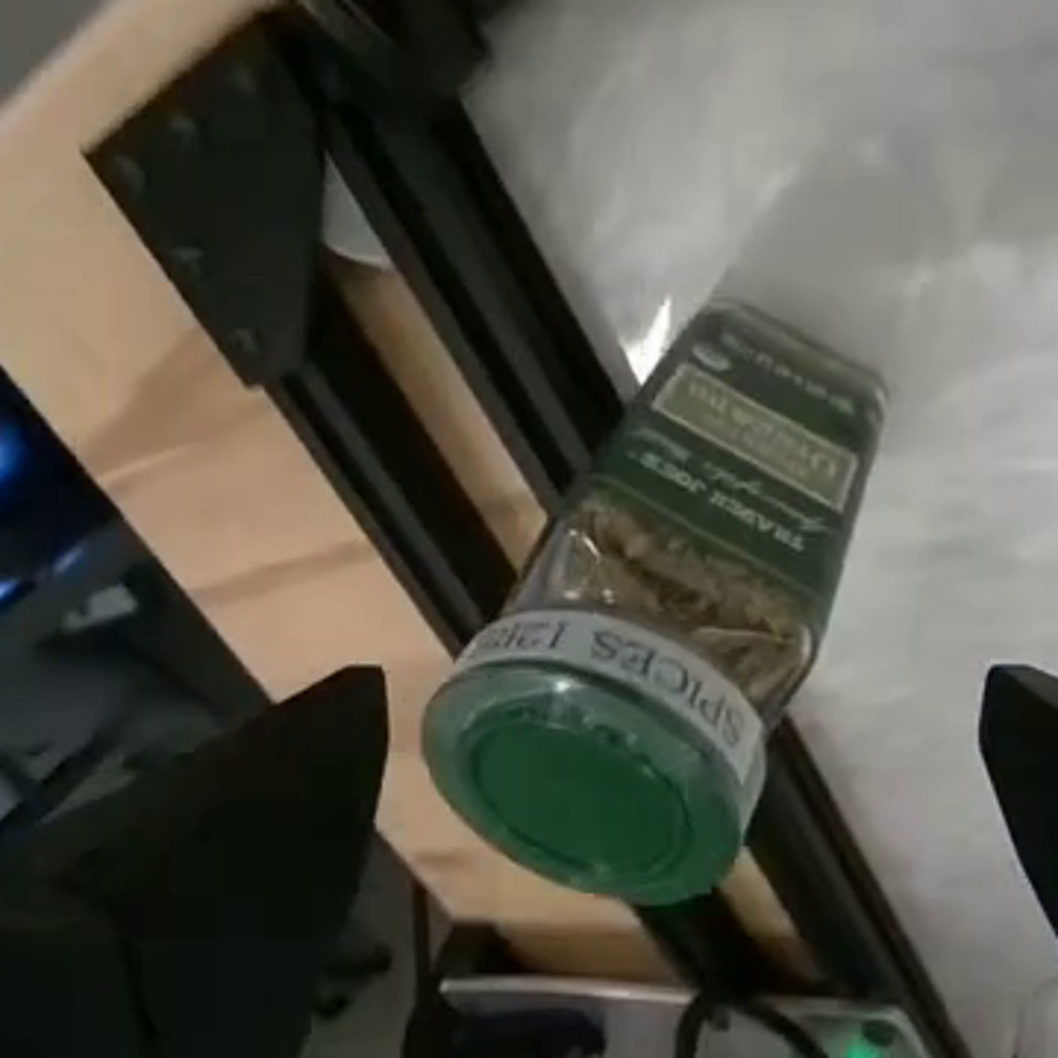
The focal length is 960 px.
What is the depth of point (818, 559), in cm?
14.0
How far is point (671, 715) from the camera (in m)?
0.11
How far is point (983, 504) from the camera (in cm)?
19.0
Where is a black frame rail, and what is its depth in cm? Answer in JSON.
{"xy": [489, 321], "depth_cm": 18.7}
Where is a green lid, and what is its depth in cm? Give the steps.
Pixel: (589, 803)
Edges: (429, 710), (738, 848)
Apparent size = √((738 - 429)² + (848 - 710)²) = 338 px
Actual size ≈ 4.1 cm
Depth = focal length · actual size / apparent size = 960 · 4.1 / 338 = 11.6 cm
